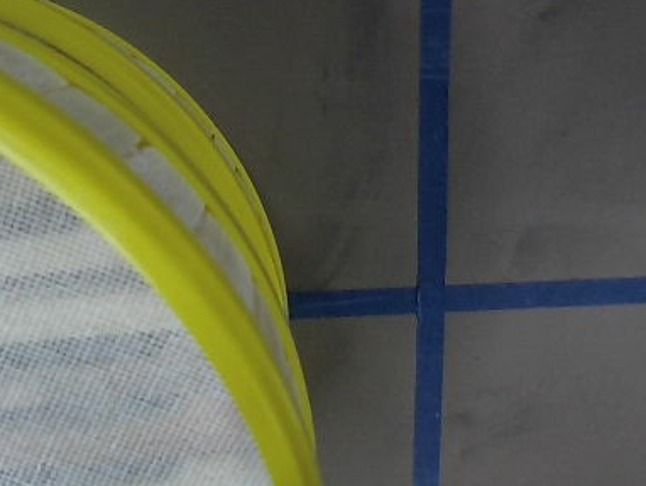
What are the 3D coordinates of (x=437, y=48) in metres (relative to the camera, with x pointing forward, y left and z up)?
(0.262, -0.037, 0.064)

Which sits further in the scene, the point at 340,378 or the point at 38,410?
the point at 340,378

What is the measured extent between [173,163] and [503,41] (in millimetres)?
162

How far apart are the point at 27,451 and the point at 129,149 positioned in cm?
7.3

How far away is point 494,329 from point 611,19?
0.11 m

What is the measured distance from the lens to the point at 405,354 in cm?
28.5

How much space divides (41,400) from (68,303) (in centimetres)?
2.1

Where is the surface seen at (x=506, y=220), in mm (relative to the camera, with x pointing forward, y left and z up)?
(277, -63, 7)

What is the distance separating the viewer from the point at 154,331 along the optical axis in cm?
15.1

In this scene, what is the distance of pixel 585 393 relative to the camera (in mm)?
295

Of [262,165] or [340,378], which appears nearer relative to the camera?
[262,165]

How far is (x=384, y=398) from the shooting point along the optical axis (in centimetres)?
28.8

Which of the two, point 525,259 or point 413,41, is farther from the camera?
point 525,259

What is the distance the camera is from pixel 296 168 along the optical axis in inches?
10.46

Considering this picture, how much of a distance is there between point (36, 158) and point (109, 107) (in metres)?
0.03

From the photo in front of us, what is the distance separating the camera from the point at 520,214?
0.28m

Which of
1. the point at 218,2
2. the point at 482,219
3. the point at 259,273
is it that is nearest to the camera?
the point at 259,273

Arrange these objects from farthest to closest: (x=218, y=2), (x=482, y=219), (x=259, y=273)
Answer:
(x=482, y=219), (x=218, y=2), (x=259, y=273)

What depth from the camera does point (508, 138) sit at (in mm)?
271

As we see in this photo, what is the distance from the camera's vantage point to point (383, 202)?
27.1 cm

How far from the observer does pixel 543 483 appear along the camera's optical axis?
0.992 feet

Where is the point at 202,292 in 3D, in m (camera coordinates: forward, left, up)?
(0.114, 0.018, -0.007)
